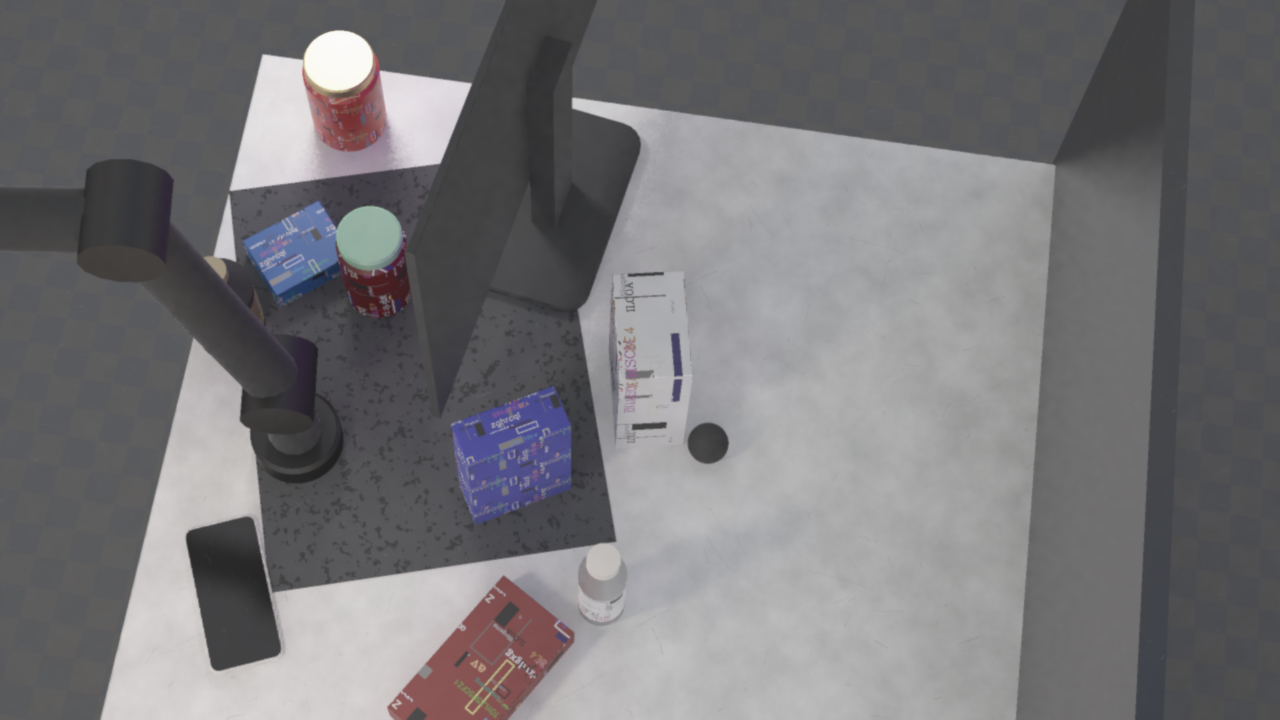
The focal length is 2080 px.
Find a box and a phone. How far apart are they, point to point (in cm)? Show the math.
Box: pixel (296, 253), depth: about 205.0 cm
Phone: pixel (233, 595), depth: about 193.7 cm
Offset across the image: about 32.7 cm
Depth offset = 205.0 - 193.7 = 11.3 cm
Total distance = sqrt(offset across the image^2 + depth offset^2) = sqrt(32.7^2 + 11.3^2) = 34.6 cm
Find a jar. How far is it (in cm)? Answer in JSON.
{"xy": [373, 261], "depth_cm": 194.4}
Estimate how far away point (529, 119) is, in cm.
189.7
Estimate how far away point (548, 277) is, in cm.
206.9
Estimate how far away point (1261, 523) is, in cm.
267.3
